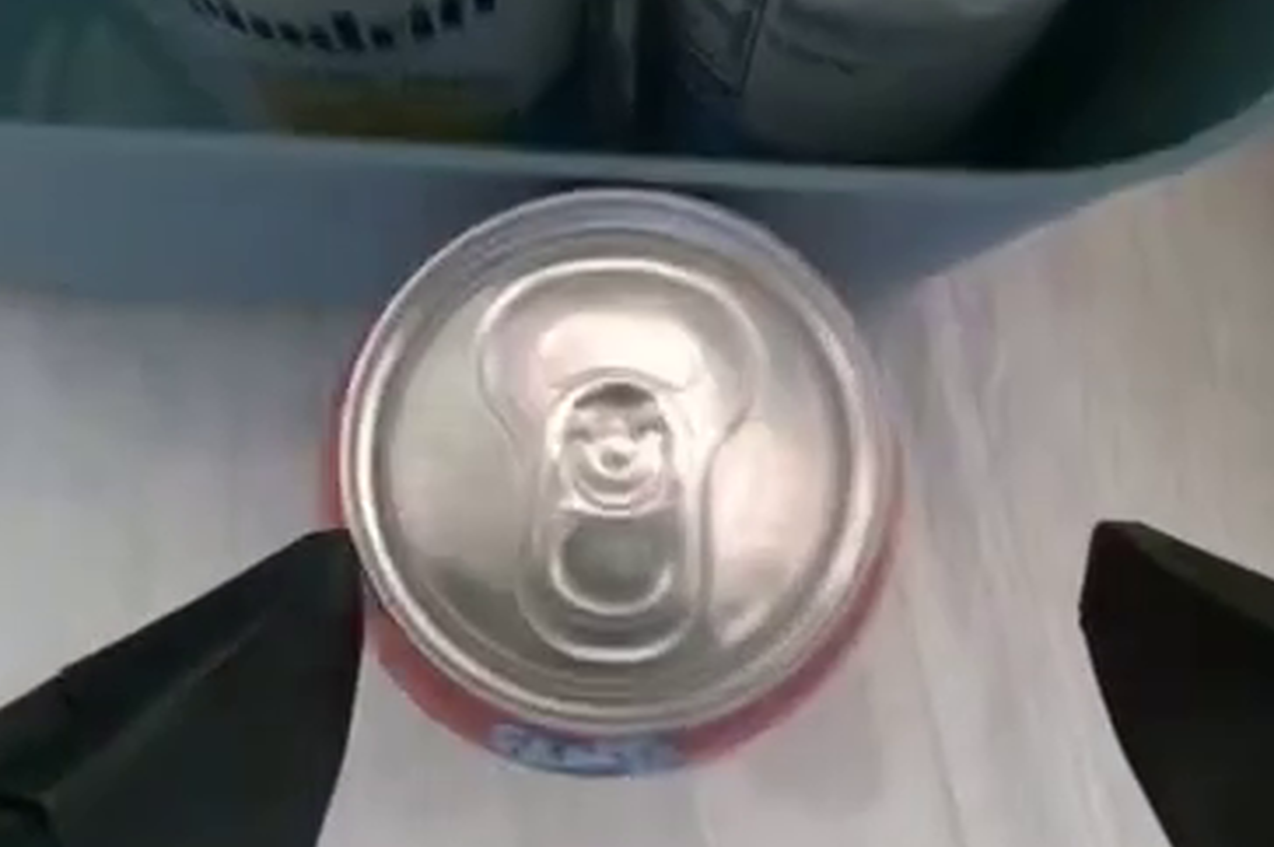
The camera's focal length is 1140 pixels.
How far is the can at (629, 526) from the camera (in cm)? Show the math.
Actual size ≈ 6.2 cm
Opposite edges: (545, 200), (690, 762)
Size in pixels = √((690 - 545)² + (762 - 200)²) = 580 px
Depth = focal length × actual size / size in pixels = 1140 × 6.2 / 580 = 12.2 cm
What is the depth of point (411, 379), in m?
0.122
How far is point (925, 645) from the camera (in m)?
0.240
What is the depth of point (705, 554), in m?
0.118
